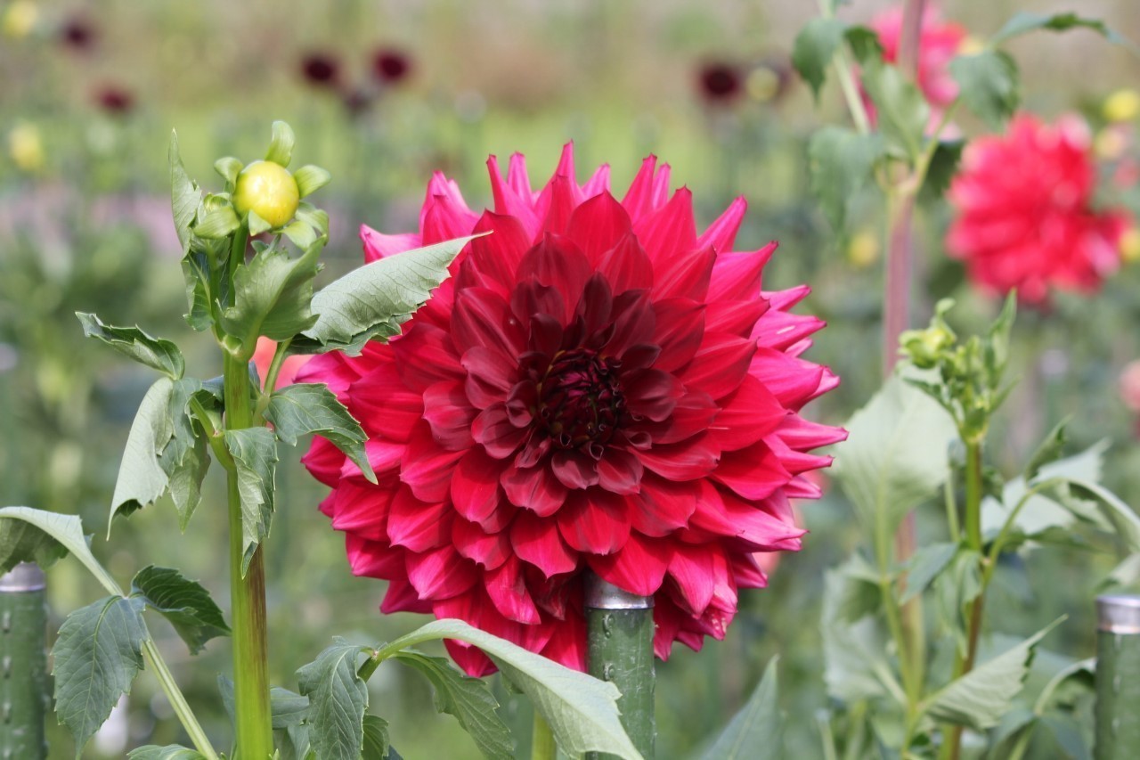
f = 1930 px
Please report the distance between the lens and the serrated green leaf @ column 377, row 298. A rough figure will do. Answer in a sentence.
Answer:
Judging by eye, the serrated green leaf @ column 377, row 298 is 549 mm from the camera.
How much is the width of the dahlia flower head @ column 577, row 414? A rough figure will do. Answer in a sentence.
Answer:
In reality, the dahlia flower head @ column 577, row 414 is 161 mm wide.
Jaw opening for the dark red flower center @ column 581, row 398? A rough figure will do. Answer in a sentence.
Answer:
For the dark red flower center @ column 581, row 398, the width is 30 mm.
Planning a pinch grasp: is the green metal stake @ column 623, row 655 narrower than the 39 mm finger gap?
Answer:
yes
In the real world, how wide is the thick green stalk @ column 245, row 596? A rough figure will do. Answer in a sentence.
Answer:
The span of the thick green stalk @ column 245, row 596 from edge to edge is 9 mm.
